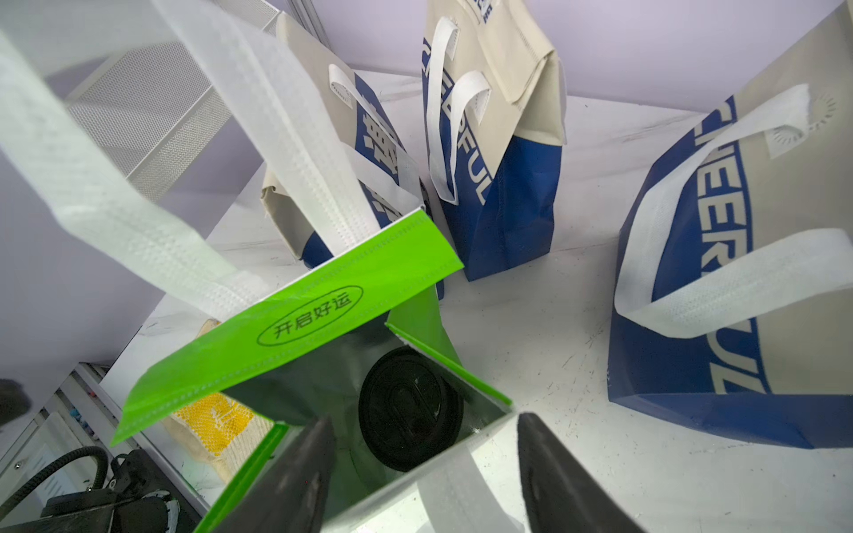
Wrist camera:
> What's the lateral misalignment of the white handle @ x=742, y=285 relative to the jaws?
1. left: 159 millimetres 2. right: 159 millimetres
2.
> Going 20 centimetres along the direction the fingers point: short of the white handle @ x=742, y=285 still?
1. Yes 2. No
2.
